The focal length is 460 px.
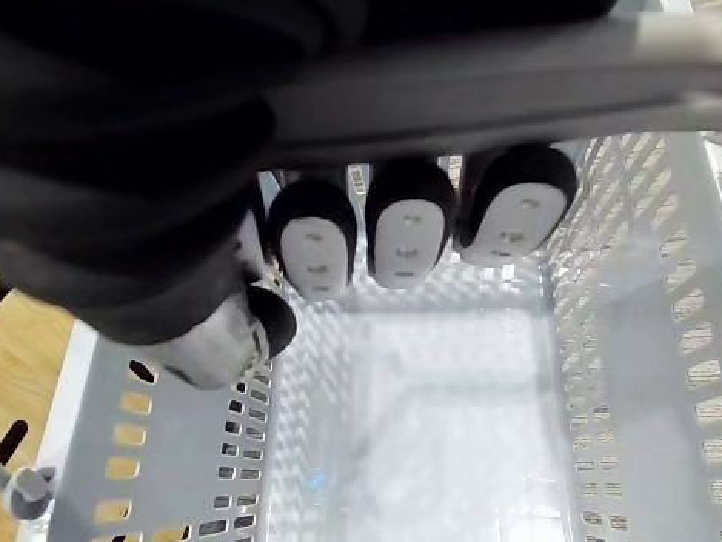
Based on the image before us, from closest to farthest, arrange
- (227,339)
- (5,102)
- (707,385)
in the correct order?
(5,102)
(227,339)
(707,385)

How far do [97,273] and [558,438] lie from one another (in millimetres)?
325

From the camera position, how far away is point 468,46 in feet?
0.203

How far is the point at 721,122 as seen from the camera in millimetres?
71

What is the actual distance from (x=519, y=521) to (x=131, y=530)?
0.236 m

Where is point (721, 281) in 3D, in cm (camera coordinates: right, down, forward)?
(11.6, 0.4, 16.1)

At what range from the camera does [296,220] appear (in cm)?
8.1

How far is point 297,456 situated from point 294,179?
0.993 ft

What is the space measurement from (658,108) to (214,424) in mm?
262

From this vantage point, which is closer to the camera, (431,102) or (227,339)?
(431,102)

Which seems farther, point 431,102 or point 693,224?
point 693,224

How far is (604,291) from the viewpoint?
0.885ft

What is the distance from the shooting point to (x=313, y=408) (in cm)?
35.1

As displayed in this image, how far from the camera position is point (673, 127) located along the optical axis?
73mm

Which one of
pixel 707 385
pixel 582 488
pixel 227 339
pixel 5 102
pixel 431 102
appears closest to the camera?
pixel 5 102

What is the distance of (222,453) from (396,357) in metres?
0.150

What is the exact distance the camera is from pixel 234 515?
0.277 meters

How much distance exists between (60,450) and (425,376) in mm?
250

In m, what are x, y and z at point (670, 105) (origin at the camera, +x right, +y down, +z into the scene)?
(0.040, -0.022, 0.067)

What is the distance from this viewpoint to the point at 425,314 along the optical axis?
372 millimetres

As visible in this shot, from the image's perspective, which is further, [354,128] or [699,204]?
[699,204]

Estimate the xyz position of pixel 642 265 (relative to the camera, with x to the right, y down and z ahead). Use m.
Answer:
(0.125, -0.002, 0.220)

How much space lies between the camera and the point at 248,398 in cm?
31.2
